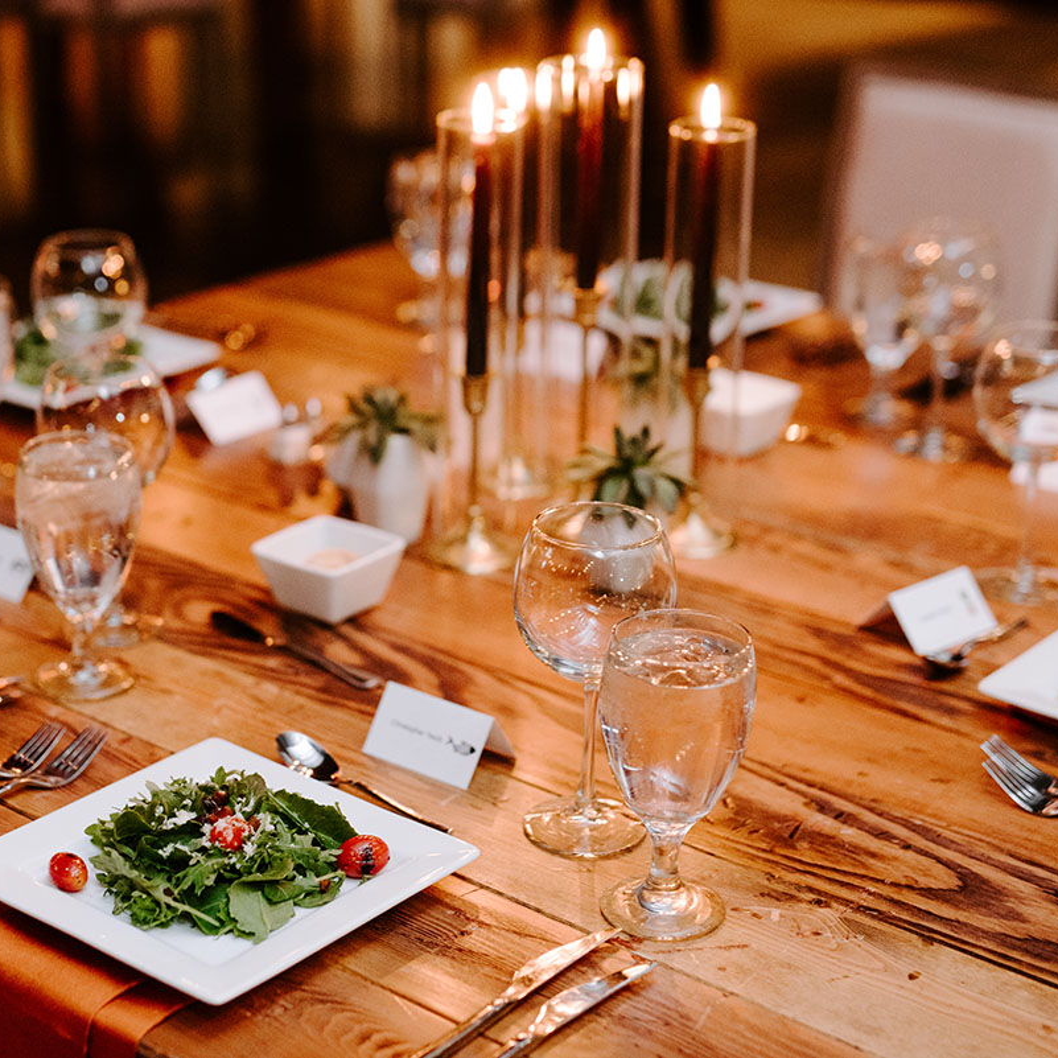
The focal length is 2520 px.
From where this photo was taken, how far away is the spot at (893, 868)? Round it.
1.4 m.
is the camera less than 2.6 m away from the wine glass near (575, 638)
Yes.
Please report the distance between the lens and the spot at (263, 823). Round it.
1.4 m.
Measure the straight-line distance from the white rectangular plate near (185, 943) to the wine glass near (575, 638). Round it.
0.3 m.
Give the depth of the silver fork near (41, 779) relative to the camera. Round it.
1.5 m.
